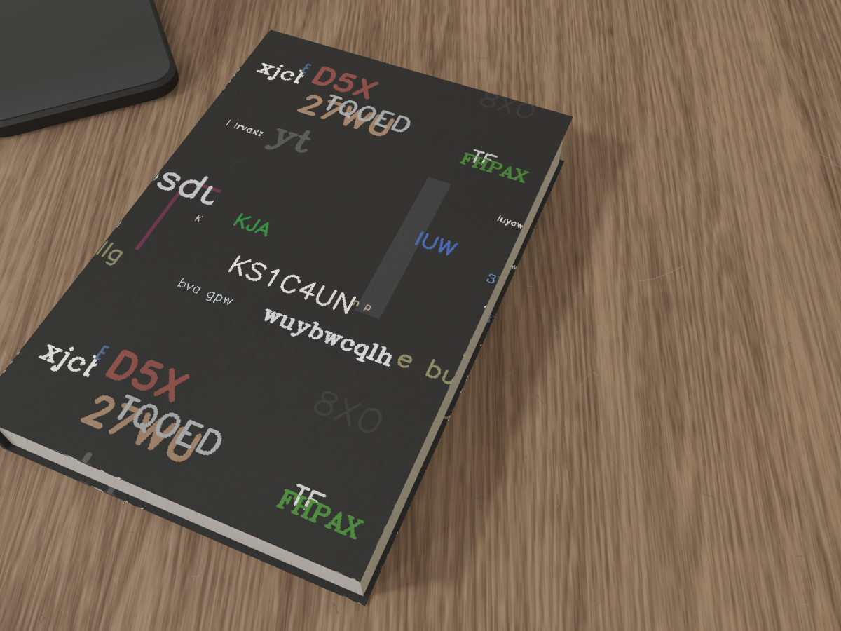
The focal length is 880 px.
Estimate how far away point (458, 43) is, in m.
0.363
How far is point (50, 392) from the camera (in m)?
0.249
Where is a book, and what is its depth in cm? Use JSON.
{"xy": [291, 308], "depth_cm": 26.4}
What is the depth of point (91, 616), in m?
0.238
